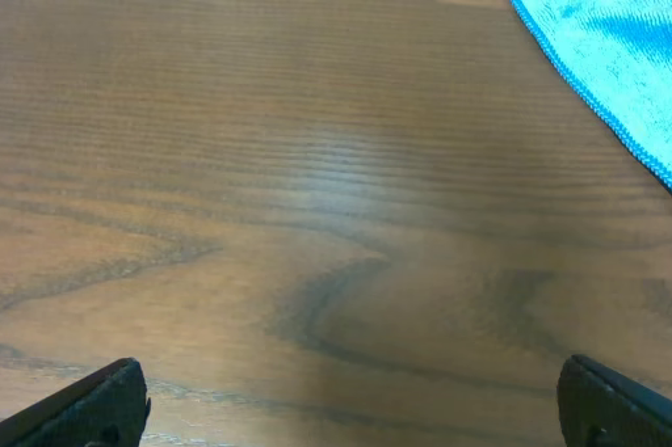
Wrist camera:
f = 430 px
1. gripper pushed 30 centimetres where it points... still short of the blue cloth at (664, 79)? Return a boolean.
false
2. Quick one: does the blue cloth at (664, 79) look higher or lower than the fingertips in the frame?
The blue cloth at (664, 79) is higher in the frame.
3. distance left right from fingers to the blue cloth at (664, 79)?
The left/right displacement of the blue cloth at (664, 79) relative to the tool tip is 186 millimetres right.
